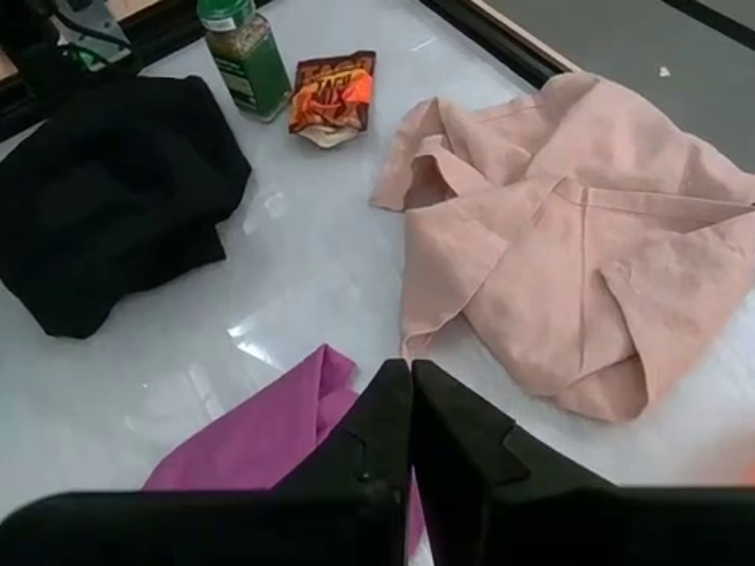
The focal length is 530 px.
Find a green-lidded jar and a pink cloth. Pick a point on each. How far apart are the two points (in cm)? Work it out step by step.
Green-lidded jar: at (242, 42), depth: about 41.7 cm
Pink cloth: at (586, 218), depth: about 36.9 cm
Offset across the image: about 29.4 cm
Depth offset = 41.7 - 36.9 = 4.8 cm
Distance = sqrt(offset across the image^2 + depth offset^2) = sqrt(29.4^2 + 4.8^2) = 29.8 cm
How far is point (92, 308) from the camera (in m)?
0.385
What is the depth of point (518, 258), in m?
0.334
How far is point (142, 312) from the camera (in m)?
0.407
